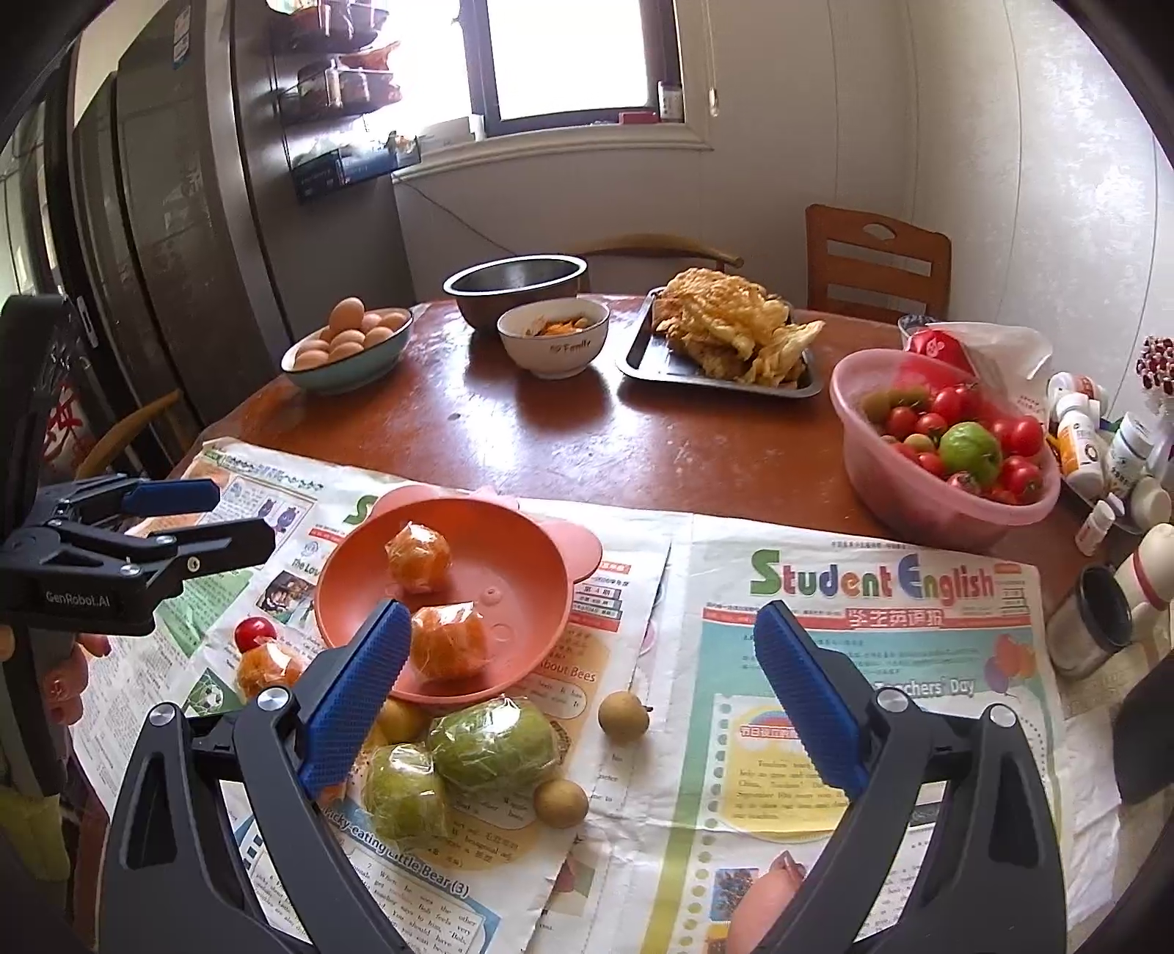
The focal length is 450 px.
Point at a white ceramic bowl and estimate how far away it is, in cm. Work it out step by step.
Location: (552, 356)
Endpoints: (504, 346), (607, 332)
Apparent size = sqrt((607 - 504)**2 + (346 - 332)**2) = 104 px
Physical size ~ 10.0 cm
Depth = focal length * physical size / apparent size = 450 * 10.0 / 104 = 43.3 cm
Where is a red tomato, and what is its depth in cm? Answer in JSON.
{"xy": [902, 419], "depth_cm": 29.4}
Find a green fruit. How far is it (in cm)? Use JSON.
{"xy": [499, 743], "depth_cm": 15.7}
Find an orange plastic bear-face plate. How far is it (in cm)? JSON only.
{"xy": [507, 568], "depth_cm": 26.5}
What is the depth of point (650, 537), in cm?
28.0
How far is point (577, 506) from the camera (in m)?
0.308
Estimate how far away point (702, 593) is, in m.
0.245
